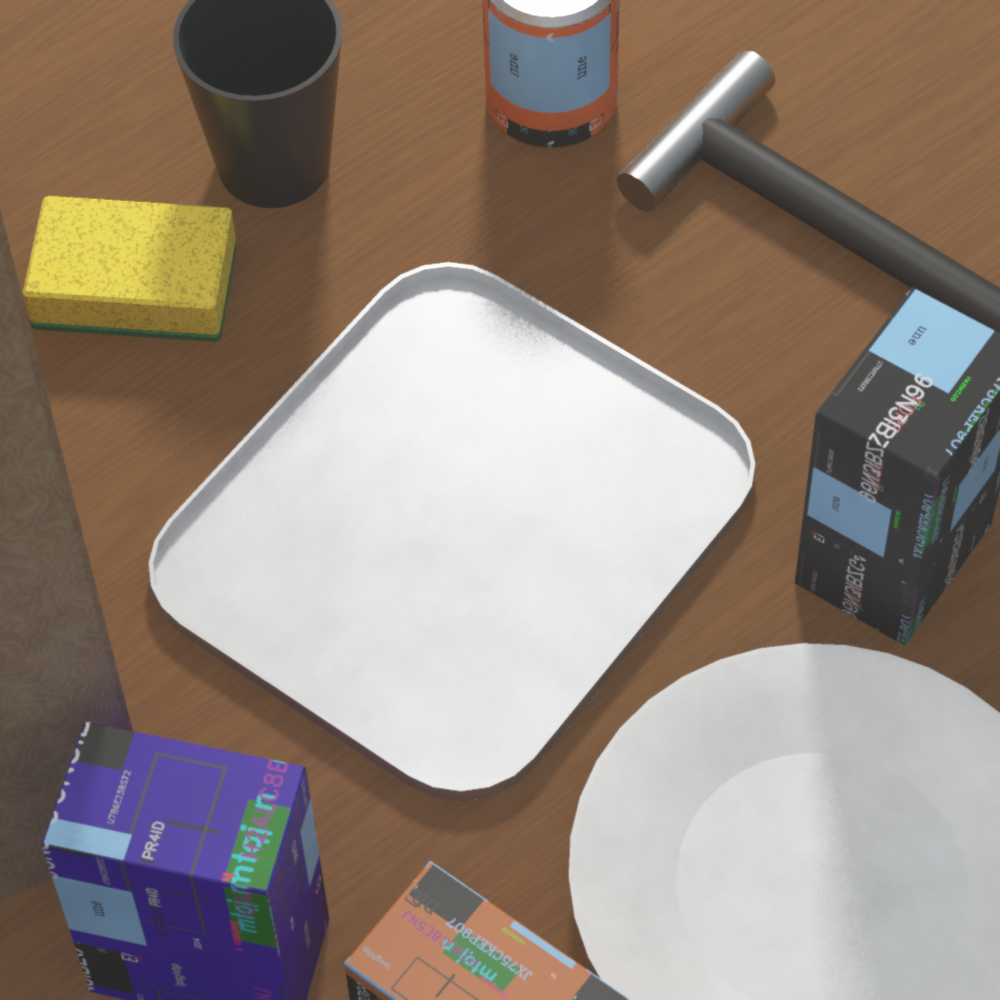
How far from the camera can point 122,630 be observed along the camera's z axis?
5.121 ft

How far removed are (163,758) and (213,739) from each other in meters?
0.186

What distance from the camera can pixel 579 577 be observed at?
1.569m

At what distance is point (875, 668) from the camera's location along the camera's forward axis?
1.520 meters

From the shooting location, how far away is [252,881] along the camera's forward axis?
1.309m

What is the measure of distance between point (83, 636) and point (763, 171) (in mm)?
536

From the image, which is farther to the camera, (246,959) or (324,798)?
(324,798)

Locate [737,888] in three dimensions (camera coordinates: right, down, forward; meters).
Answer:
(0.114, 0.186, 1.475)

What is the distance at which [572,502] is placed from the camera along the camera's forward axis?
1593 millimetres

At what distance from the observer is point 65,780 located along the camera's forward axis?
1336mm

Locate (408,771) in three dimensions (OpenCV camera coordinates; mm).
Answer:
(-45, 132, 1503)

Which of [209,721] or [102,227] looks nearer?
[209,721]

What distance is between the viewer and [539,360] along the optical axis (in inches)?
64.58

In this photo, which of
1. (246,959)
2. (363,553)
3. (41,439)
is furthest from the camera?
(363,553)

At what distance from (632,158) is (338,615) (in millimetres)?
331

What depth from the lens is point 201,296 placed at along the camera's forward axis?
162.9 cm

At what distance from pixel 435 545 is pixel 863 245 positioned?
0.289m
